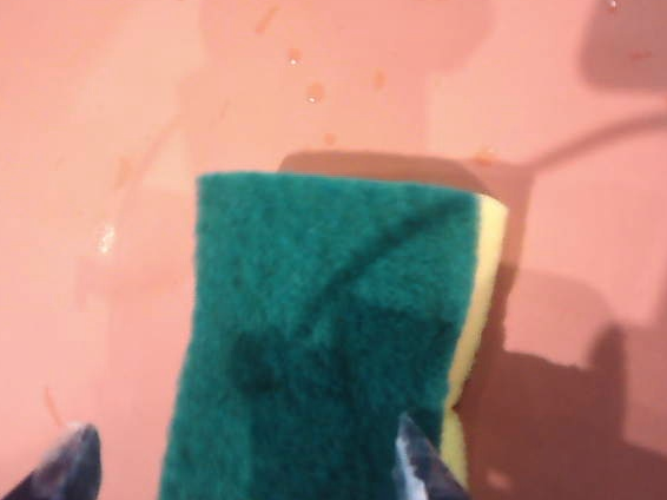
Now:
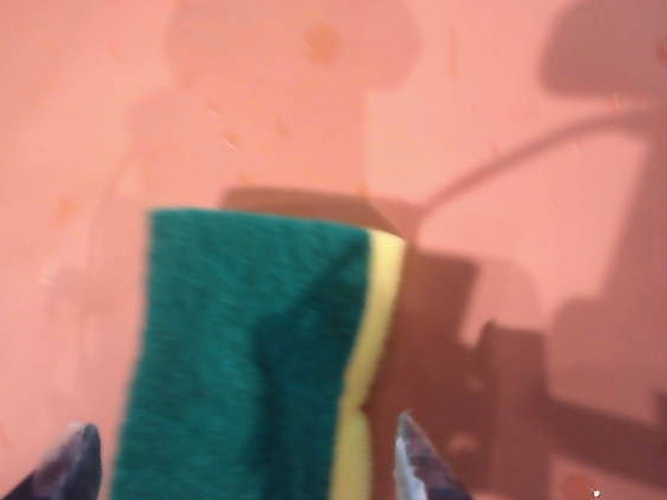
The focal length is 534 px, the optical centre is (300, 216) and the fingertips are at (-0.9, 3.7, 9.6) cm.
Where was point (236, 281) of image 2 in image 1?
[307, 256]
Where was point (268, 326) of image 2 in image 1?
[348, 310]
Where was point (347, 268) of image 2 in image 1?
[445, 241]
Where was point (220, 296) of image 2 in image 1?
[289, 274]
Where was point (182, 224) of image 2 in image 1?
[240, 191]
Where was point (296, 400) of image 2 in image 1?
[383, 399]
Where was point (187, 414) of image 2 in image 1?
[252, 411]
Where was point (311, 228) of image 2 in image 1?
[401, 193]
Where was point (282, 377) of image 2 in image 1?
[366, 371]
